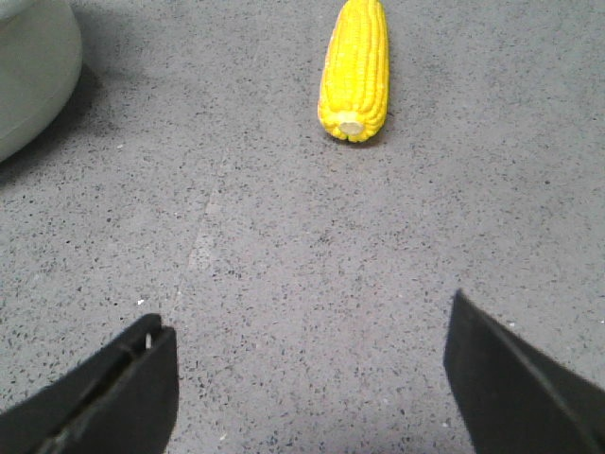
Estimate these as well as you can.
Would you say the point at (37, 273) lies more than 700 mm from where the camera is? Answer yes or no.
No

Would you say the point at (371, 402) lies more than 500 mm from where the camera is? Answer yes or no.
No

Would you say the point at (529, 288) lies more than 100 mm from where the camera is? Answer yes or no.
Yes

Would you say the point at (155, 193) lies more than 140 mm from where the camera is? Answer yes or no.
Yes

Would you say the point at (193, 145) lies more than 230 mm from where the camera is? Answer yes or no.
Yes

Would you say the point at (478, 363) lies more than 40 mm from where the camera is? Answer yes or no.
Yes

